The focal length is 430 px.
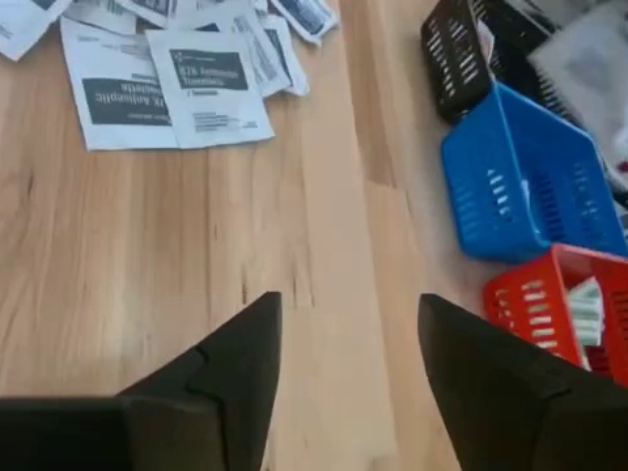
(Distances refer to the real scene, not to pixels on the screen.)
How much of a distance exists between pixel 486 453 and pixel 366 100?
9.71 inches

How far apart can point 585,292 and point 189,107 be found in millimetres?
304

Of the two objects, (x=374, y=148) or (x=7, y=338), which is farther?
(x=374, y=148)

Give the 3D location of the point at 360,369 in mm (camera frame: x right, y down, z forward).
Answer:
(23, 67, 211)

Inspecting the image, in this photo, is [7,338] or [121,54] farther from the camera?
[121,54]

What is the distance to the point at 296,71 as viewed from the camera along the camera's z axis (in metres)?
0.245

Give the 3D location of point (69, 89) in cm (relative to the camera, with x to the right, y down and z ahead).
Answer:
(-9.7, -5.8, 16.6)

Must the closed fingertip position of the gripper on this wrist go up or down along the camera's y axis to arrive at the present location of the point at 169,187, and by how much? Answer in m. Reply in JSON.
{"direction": "up", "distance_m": 0.039}

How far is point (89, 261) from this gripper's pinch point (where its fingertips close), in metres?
0.101

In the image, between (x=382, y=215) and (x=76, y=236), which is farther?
(x=382, y=215)

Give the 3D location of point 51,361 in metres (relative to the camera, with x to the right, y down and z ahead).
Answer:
(-0.085, 0.041, 0.136)

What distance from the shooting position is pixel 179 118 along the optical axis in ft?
0.626

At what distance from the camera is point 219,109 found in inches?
8.01

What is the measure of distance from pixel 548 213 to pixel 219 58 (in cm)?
31.1

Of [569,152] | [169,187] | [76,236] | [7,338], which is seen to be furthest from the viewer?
[569,152]

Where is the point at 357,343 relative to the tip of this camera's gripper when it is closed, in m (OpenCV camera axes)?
(0.013, 0.036, 0.106)

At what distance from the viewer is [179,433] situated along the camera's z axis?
1.77 inches

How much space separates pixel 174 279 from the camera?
16.9cm

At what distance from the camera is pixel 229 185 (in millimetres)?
198

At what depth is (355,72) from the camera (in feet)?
0.937

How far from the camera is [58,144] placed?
0.158 m

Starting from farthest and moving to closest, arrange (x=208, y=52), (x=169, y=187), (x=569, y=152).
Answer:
(x=569, y=152)
(x=208, y=52)
(x=169, y=187)

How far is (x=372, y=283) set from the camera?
0.234m

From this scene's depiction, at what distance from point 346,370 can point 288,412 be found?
0.038m

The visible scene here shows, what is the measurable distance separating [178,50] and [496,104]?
0.640ft

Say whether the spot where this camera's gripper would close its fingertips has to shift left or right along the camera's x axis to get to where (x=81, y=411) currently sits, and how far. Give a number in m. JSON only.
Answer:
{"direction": "left", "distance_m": 0.029}

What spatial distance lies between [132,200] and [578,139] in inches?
13.87
